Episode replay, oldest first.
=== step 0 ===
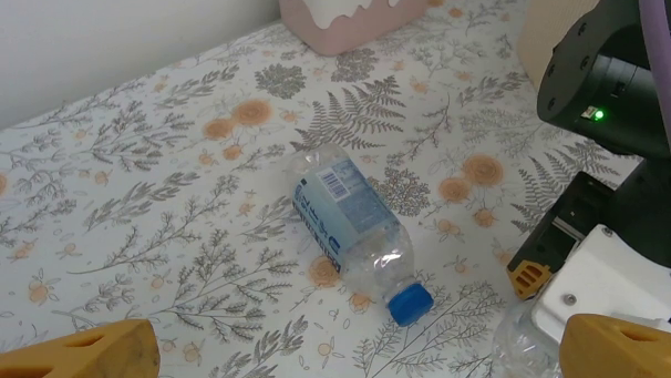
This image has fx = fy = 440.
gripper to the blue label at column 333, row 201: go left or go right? Left, judging by the image.
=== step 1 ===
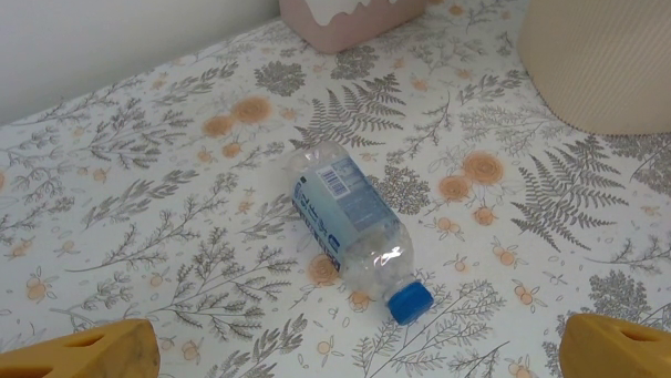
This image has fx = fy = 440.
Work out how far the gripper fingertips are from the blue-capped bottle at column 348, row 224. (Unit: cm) Around 24.0 cm, I'd say.
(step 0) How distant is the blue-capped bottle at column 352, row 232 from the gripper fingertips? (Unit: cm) roughly 24.0 cm
